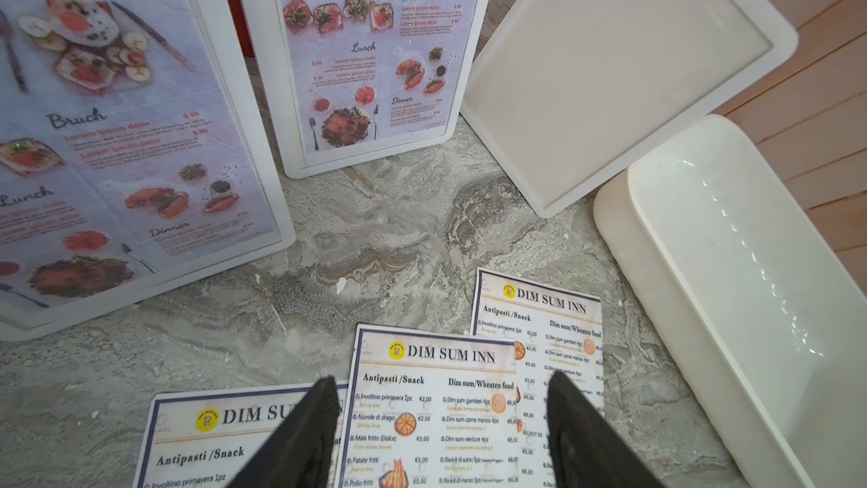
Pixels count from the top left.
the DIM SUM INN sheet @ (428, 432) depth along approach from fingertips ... 0.087m.
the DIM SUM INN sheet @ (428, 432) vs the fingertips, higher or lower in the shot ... Lower.
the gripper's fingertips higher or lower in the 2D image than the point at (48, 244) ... Lower.
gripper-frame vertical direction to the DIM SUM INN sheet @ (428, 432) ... Down.
